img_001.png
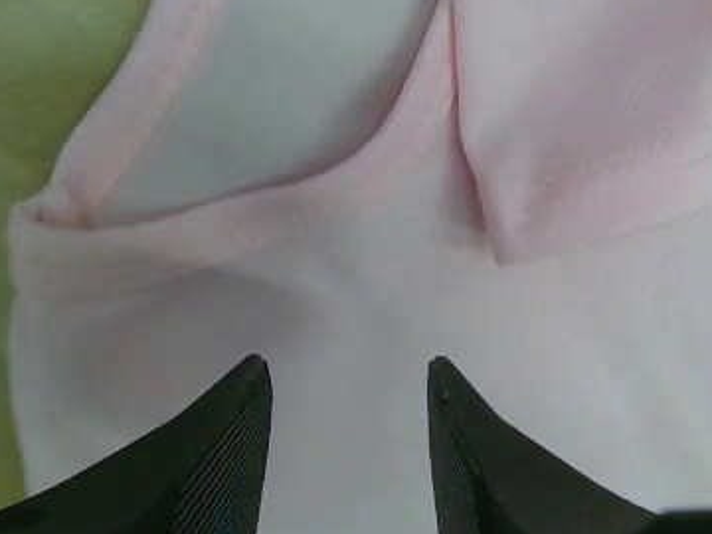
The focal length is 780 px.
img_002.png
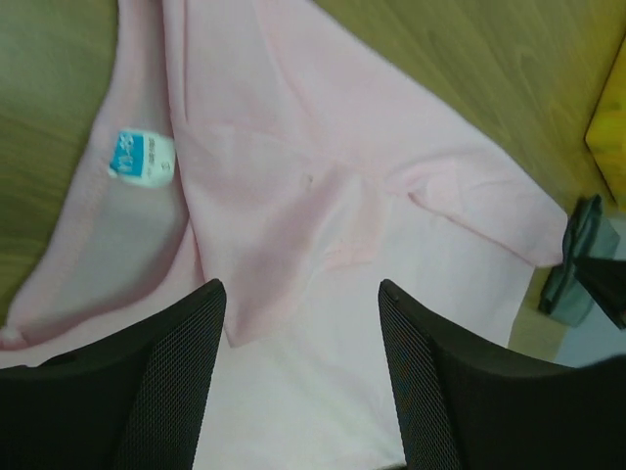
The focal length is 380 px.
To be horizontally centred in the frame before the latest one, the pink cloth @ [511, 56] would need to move left.
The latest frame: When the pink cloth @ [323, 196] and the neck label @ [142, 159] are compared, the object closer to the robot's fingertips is the neck label.
